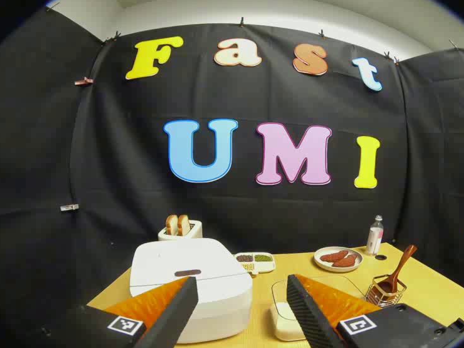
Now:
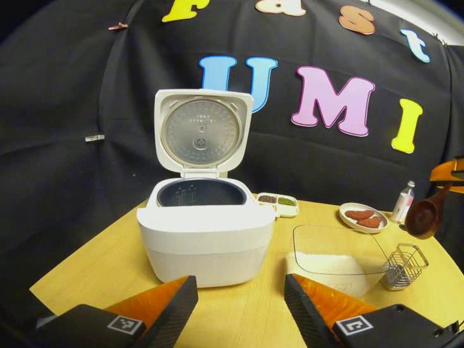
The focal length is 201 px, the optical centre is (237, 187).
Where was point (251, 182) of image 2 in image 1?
[227, 244]
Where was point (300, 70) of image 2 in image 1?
[260, 128]
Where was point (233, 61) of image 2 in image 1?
[196, 125]
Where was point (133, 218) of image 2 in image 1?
[120, 285]
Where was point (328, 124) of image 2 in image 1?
[291, 178]
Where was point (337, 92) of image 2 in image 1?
[296, 145]
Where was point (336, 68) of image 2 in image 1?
[293, 119]
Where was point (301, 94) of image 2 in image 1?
[263, 153]
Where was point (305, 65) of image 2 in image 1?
[263, 121]
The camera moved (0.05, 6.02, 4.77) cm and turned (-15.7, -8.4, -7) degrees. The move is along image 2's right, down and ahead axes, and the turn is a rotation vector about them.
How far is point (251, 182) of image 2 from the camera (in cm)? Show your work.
Match in image 1: (227, 244)
Lens distortion: too large to triangulate
Estimated depth ≈ 87.8 cm
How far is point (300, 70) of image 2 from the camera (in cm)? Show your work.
Match in image 1: (260, 128)
Lens distortion: too large to triangulate
Estimated depth ≈ 65.8 cm
